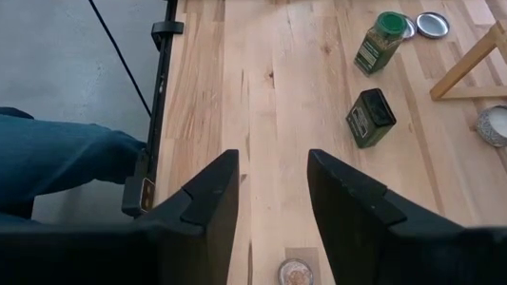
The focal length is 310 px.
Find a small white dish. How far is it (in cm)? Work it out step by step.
Location: (502, 123)
Edge pixels: (502, 105), (502, 146)
Size in pixels = 146 - 105 = 41 px
Physical size ~ 6.4 cm
Depth = focal length * physical size / size in pixels = 310 * 6.4 / 41 = 48.4 cm
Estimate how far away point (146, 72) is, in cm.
141.1
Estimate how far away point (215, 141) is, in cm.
48.6
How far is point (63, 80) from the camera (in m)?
1.409
